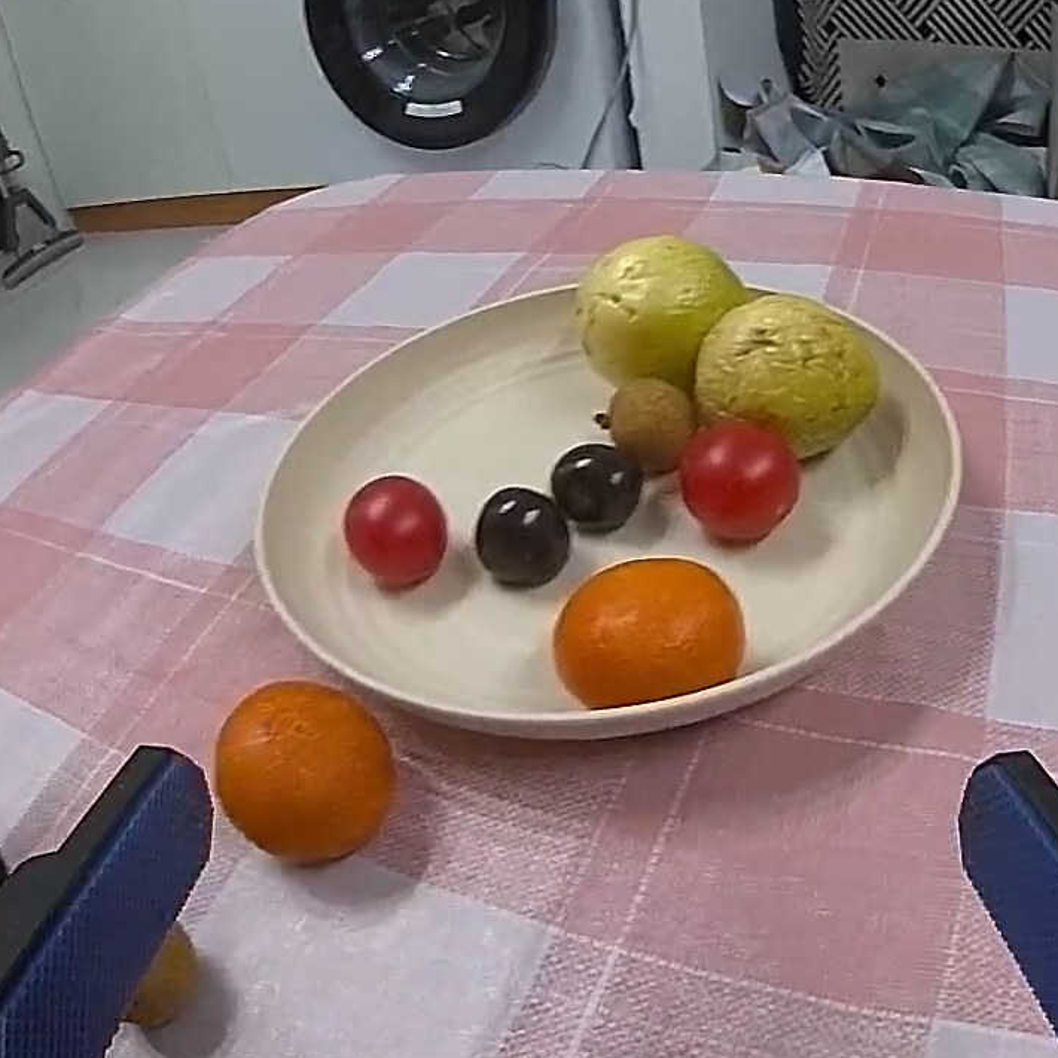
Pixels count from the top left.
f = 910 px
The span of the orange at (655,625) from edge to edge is 0.040 m.
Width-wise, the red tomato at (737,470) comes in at 0.031 m.
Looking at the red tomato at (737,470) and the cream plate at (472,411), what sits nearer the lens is the red tomato.
